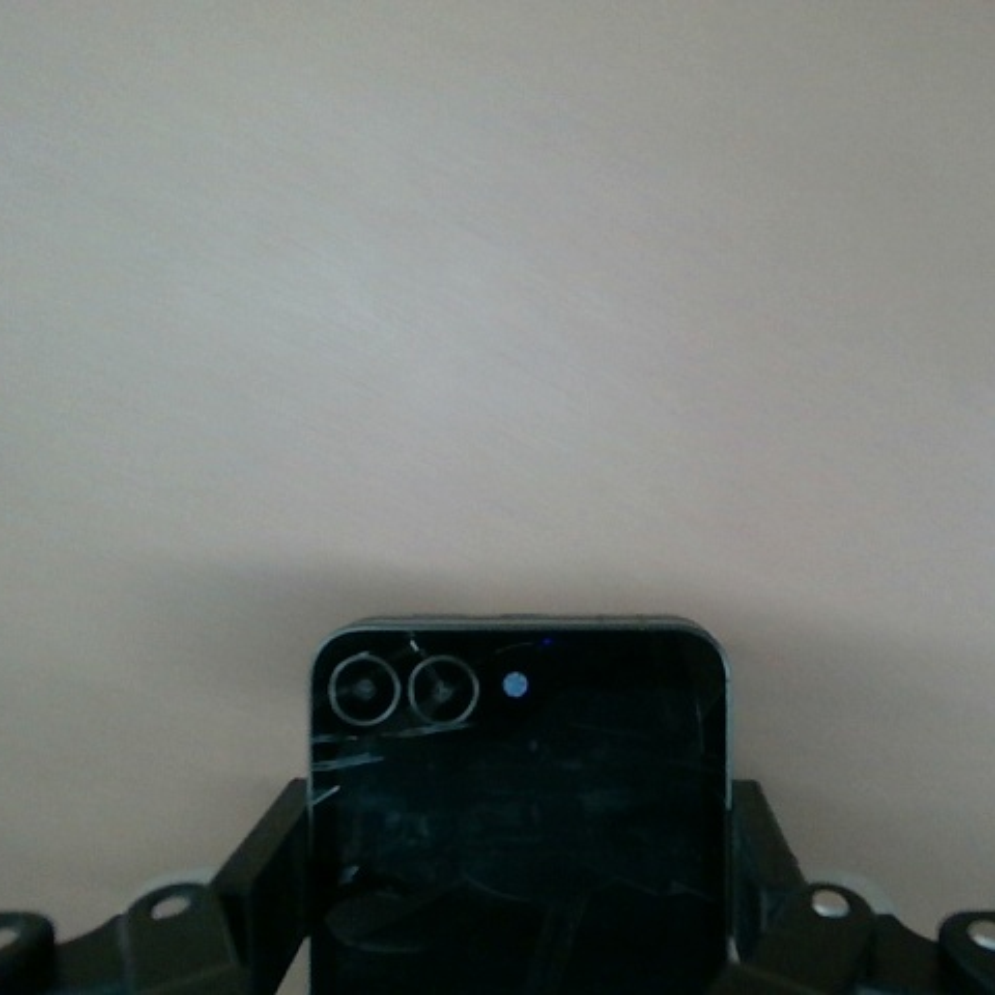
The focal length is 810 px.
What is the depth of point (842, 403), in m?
0.215
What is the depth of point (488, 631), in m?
0.133
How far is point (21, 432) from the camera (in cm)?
20.0
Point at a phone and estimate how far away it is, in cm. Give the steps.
Pixel: (519, 776)
Edges: (309, 806), (728, 806)
Apparent span = 728 - 309 = 419 px
Real span ~ 6.9 cm
Distance = focal length * real span / apparent span = 810 * 6.9 / 419 = 13.3 cm
